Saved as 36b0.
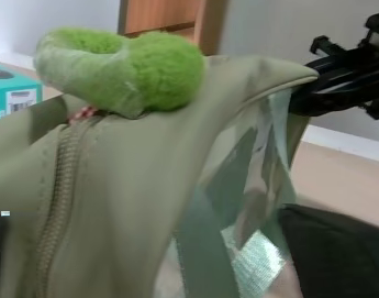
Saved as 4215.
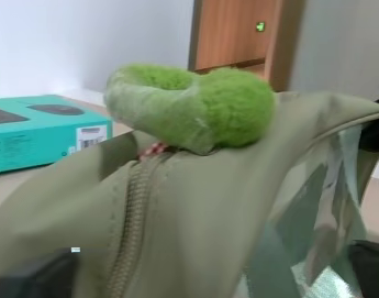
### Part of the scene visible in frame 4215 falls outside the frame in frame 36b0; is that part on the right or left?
Left

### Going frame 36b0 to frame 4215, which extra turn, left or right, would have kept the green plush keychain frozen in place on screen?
Right

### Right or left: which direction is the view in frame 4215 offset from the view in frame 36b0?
Left

